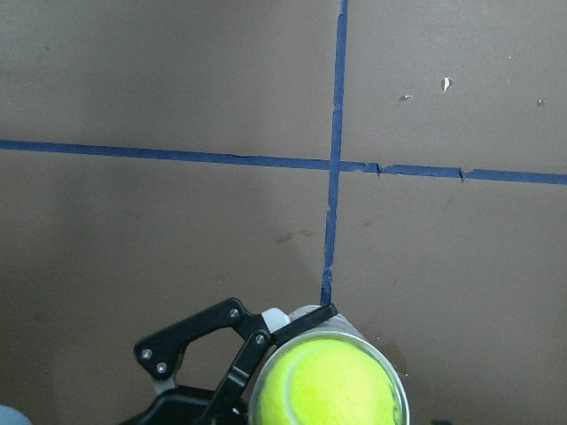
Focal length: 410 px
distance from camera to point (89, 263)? 42.5 cm.
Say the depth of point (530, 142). 40.7 cm.
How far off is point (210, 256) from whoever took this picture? 41.7 cm.
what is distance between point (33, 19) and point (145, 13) 12.9 cm.
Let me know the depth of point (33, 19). 45.3 cm.
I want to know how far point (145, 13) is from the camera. 44.5 cm.
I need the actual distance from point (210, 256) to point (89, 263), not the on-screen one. 12.7 cm.
